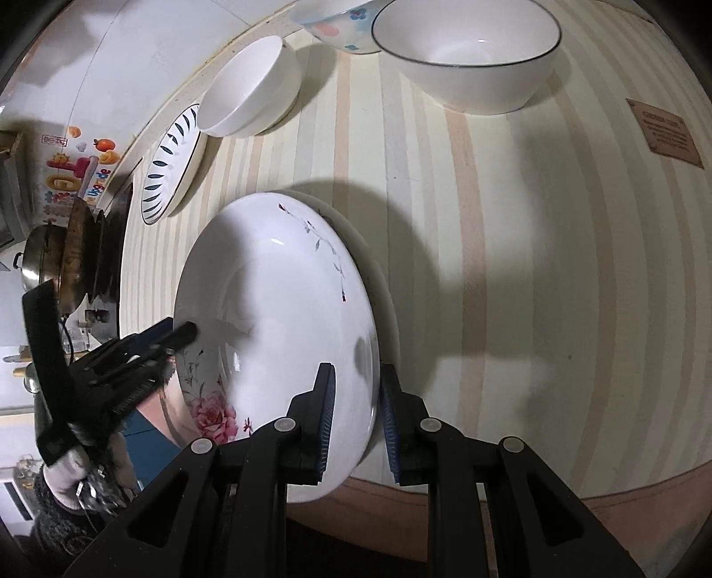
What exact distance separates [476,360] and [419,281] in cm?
5.6

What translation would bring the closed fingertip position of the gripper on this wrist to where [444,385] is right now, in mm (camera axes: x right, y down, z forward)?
(51, 12, 21)

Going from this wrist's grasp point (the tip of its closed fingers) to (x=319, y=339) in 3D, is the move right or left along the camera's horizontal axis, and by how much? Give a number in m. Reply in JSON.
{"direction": "left", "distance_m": 0.022}

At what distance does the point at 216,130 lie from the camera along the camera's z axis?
17.2 cm

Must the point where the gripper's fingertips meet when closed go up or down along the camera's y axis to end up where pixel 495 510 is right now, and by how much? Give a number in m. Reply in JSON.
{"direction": "down", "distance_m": 0.019}

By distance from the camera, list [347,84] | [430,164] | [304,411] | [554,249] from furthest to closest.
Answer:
[347,84] → [430,164] → [554,249] → [304,411]

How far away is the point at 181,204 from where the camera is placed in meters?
0.28

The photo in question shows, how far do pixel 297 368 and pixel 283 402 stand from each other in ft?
0.10

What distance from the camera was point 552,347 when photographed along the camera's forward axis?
0.399ft

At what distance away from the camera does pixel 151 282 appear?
0.33 m

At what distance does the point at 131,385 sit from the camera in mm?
137

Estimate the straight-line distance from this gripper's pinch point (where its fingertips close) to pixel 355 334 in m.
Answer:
0.02

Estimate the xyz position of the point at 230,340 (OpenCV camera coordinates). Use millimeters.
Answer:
(-97, 30, 198)

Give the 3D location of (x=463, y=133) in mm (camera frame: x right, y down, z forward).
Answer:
(68, -106, 140)

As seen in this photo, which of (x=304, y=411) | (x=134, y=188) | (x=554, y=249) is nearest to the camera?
(x=304, y=411)

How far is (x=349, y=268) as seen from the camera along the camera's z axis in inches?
5.17

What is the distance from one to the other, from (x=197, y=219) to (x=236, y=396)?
7.78 inches

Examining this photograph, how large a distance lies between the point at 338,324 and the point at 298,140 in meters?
0.16

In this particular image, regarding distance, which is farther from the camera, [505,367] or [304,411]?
[505,367]

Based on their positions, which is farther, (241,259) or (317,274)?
(241,259)

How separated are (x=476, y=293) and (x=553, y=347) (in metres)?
0.06

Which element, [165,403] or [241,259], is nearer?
[241,259]

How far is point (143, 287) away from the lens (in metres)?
0.35

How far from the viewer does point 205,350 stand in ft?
0.66

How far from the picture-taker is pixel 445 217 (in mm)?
149

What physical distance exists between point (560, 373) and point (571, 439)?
0.05m

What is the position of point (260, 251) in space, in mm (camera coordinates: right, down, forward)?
(-65, -35, 181)
